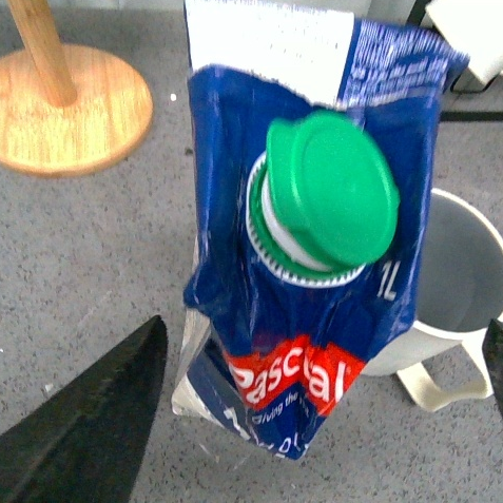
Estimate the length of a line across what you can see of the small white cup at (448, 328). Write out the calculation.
Real size ≈ 11.5 cm
Edge pixels: (419, 404), (489, 222)
Size in pixels = sqrt((489 - 419)^2 + (404 - 222)^2) = 195 px
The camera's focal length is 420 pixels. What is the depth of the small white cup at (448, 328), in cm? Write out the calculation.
Depth = focal length * real size / size in pixels = 420 * 11.5 / 195 = 24.8 cm
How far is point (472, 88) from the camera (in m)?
0.445
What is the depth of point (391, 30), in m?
0.096
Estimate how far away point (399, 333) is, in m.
0.089
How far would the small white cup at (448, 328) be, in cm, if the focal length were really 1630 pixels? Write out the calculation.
Depth = focal length * real size / size in pixels = 1630 * 11.5 / 195 = 96.1 cm
